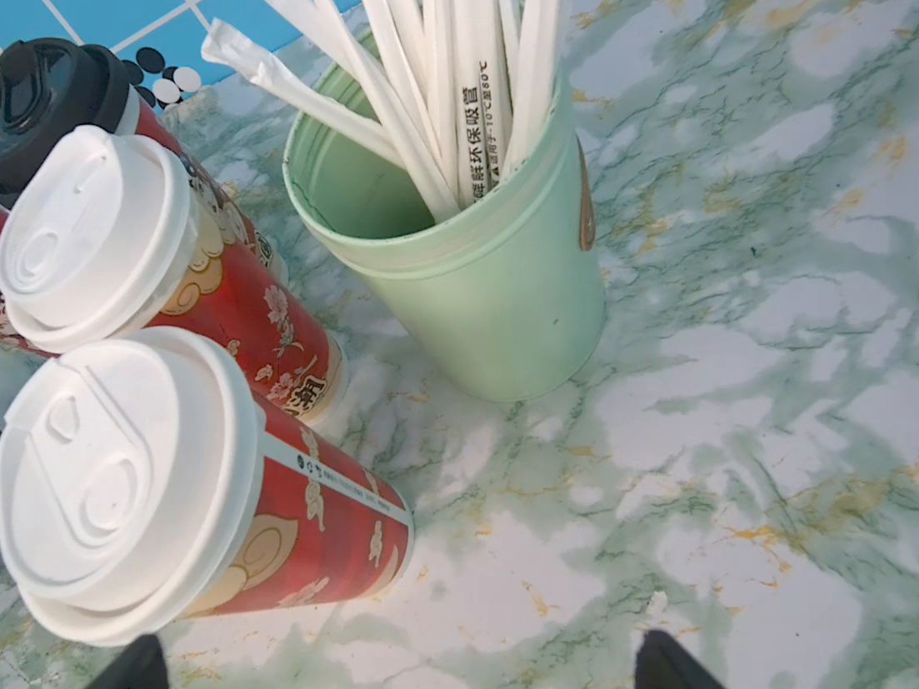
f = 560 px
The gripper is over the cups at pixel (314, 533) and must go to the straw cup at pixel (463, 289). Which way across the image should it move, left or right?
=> right
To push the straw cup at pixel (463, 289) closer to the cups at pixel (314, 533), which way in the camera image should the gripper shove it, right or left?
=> left
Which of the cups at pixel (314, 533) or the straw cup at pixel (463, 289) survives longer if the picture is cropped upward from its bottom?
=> the straw cup
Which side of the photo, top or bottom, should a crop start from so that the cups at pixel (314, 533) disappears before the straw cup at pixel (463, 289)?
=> bottom
